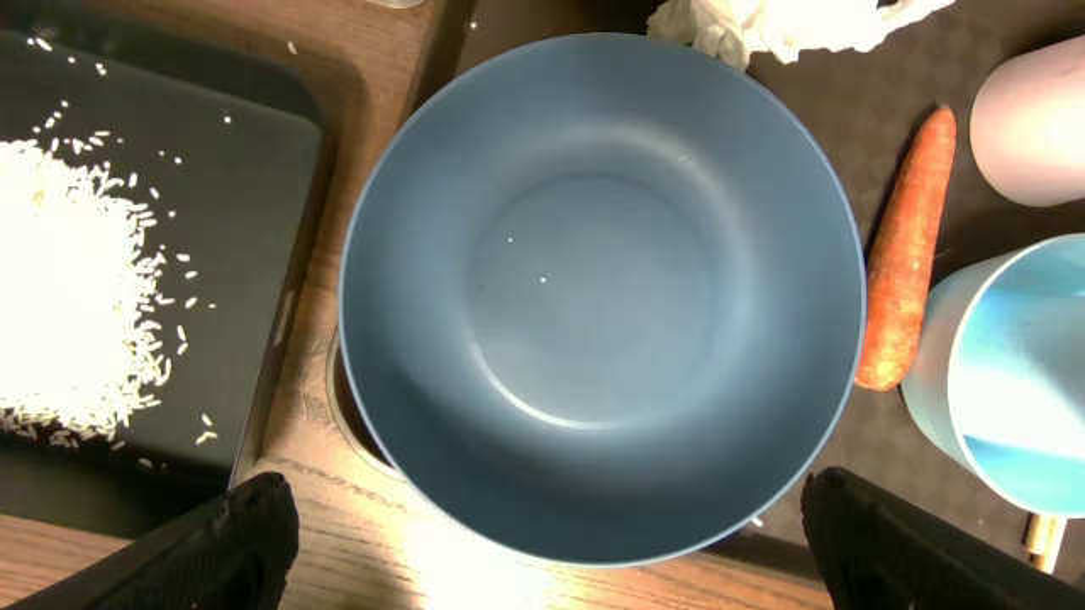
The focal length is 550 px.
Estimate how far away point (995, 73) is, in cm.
25.9
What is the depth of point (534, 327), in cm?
25.1
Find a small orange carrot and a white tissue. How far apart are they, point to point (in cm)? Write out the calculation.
Small orange carrot: pixel (902, 256), depth ≈ 24.3 cm
White tissue: pixel (733, 27), depth ≈ 23.5 cm
Gap in the image plane ≈ 12.5 cm
Depth gap = 24.3 − 23.5 = 0.8 cm
Straight-line distance = √(gap in the image plane² + depth gap²) = √(12.5² + 0.8²) = 12.5 cm
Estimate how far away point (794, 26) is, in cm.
23.9
